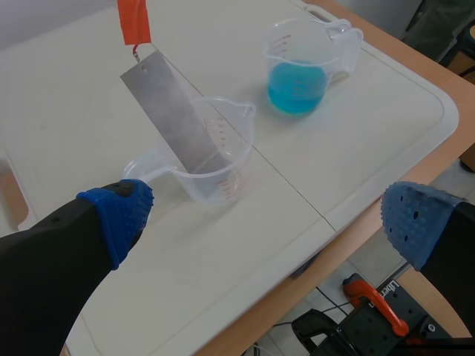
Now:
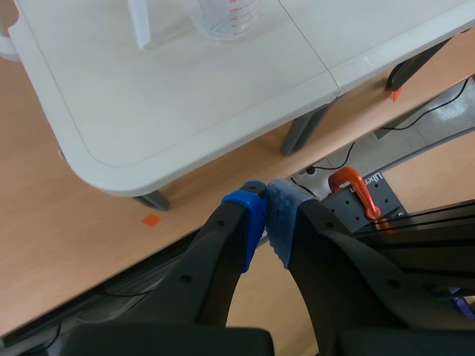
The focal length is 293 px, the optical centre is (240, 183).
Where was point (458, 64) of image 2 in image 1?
[434, 156]
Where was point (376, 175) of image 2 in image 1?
[391, 283]
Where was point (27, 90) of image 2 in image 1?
hidden
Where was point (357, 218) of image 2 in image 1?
[385, 337]
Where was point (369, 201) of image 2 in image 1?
[392, 316]
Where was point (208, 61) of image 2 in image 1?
[208, 227]
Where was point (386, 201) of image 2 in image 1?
[410, 311]
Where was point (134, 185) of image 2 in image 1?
out of view
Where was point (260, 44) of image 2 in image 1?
[254, 201]
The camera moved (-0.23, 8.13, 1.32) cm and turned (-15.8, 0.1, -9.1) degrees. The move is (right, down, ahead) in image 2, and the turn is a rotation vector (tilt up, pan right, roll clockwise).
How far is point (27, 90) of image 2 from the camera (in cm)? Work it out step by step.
In image 1: hidden, so can't triangulate
Depth by eye ≈ 53.1 cm
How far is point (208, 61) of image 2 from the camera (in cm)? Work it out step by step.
In image 1: (208, 227)
Lens distortion: small
Corrected for the turn = (208, 227) rotated by (15.8, -0.1, 9.1) degrees = (207, 140)
Parallax in y = 140 − 61 = 79 px
Pixels from centre = 140 − 183 = -43 px
Depth = (focal length × move down − pixels from centre × move ahead) / parallax = (293 × 8.13 − (-43) × 1.32) / 79 = (2382.09 − (-56.76)) / 79 = 2438.85 / 79 = 30.9 cm
